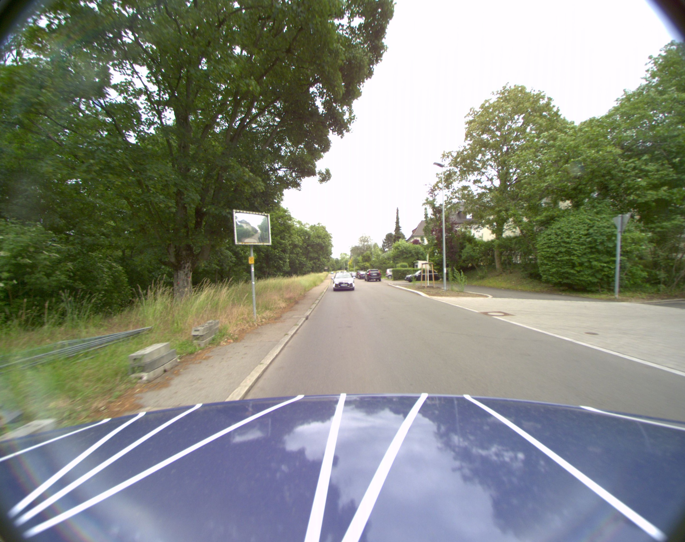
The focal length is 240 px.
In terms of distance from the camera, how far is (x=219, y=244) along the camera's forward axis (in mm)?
10752

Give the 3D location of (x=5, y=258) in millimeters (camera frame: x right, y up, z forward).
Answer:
(-9595, 417, 6828)

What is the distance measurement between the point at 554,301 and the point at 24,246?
62.0ft

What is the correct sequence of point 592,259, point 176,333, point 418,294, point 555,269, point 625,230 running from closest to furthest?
point 176,333, point 625,230, point 592,259, point 555,269, point 418,294

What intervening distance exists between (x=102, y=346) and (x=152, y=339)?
90cm

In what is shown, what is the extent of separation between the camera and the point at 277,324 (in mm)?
7633

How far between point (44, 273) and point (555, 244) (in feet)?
65.9

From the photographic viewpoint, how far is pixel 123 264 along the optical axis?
15.4 metres

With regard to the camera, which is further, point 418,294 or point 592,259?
point 418,294

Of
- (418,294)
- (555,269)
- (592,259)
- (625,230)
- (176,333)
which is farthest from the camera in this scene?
(418,294)

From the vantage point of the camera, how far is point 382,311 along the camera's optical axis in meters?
9.82

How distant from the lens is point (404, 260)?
40.2 m

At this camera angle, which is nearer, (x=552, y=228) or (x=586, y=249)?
(x=586, y=249)

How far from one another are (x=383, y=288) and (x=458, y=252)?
755 centimetres

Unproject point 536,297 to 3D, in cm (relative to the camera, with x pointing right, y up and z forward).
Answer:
(919, -111, 1148)

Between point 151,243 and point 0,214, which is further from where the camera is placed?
point 0,214

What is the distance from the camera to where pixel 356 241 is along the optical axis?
235 feet

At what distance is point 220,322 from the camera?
6034 millimetres

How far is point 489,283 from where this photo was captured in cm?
1735

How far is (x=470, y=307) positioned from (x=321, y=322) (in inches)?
240

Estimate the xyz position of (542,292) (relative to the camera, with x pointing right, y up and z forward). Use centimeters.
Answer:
(1019, -97, 1233)

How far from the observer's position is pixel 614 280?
31.7ft

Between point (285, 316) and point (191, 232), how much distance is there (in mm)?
5870
